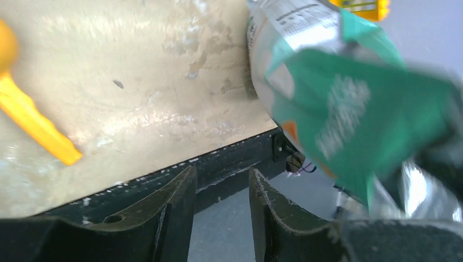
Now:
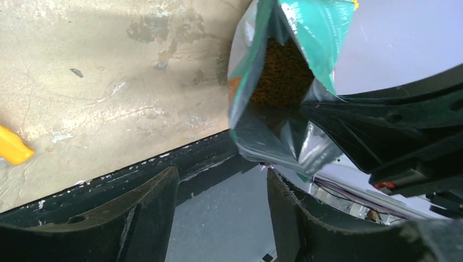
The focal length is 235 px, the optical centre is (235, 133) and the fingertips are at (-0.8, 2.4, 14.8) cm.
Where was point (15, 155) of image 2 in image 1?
[67, 157]
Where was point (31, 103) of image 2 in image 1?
[81, 112]
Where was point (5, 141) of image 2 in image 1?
[60, 143]
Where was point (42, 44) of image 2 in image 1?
[91, 60]
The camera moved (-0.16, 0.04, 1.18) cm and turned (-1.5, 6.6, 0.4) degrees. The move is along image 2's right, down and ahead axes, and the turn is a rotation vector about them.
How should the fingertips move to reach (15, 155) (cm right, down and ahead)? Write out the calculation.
Same point in image 1: (67, 157)
Lens distortion: small
Corrected for the turn = (67, 157) rotated by (1.5, -6.6, -0.4) degrees = (23, 154)
Parallax in x = 23 - 15 = 8 px, too small to triangulate
Depth: about 23.2 cm
Right of the camera: about -22.0 cm
Down from the camera: about 2.3 cm
From the fingertips = (right, down, depth) - fingertips = (-22.0, 2.3, 23.2) - (-0.8, 2.4, 14.8) = (-21.2, -0.1, 8.4) cm
Between the fingers? no
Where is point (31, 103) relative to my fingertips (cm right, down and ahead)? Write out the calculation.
Same point in image 1: (81, 112)
Lens distortion: small
Corrected for the turn = (81, 112) rotated by (1.5, -6.6, -0.4) degrees = (38, 105)
Parallax in x = 38 - 31 = 7 px, too small to triangulate
Depth: about 24.9 cm
Right of the camera: about -21.8 cm
Down from the camera: about -3.1 cm
From the fingertips = (right, down, depth) - fingertips = (-21.8, -3.1, 24.9) - (-0.8, 2.4, 14.8) = (-21.0, -5.5, 10.1) cm
Between the fingers? no
